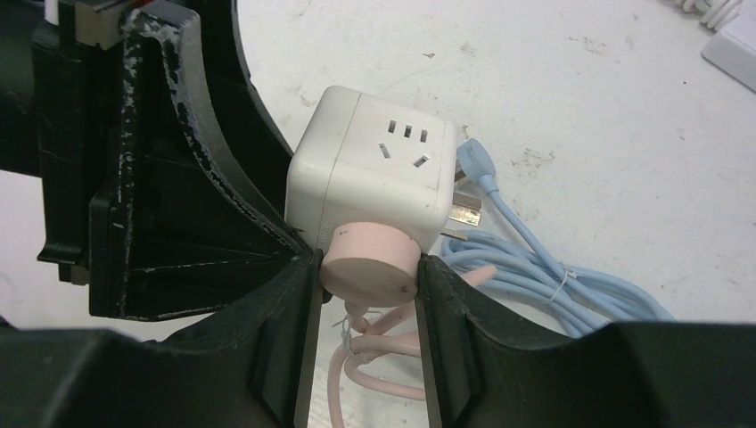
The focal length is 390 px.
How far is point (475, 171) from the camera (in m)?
0.308
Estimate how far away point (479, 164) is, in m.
0.305
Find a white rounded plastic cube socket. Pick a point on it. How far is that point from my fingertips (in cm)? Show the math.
Where the fingertips would meet: pixel (367, 261), depth ≈ 14.9 cm
White rounded plastic cube socket: pixel (371, 168), depth ≈ 13.1 cm
Forward = object depth - fingertip depth = 13.1 - 14.9 = -1.8 cm
Right of the fingertips ≈ 0.2 cm
Down from the fingertips ≈ -3.3 cm
Distance = √(forward² + right² + down²) = √((-1.8)² + 0.2² + (-3.3)²) = 3.8 cm
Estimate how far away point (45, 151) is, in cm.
10.6
